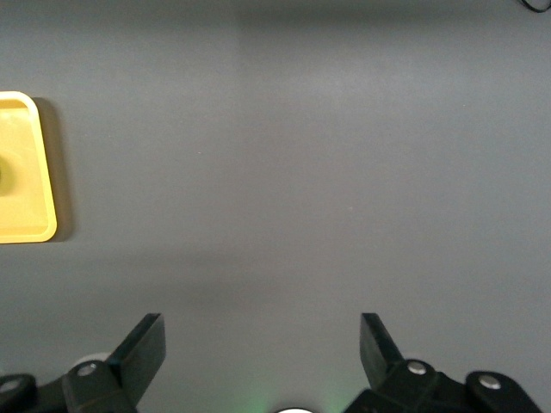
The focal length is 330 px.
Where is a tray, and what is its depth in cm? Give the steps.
Pixel: (25, 224)
Endpoints: (28, 96), (28, 243)
Span in pixels = 243 − 96 = 147 px
Physical span ≈ 26.3 cm
Depth = focal length × physical span ÷ span in pixels = 330 × 26.3 ÷ 147 = 59.0 cm
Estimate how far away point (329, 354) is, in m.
0.672
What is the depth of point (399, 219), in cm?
61.7
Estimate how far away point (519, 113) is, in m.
0.576
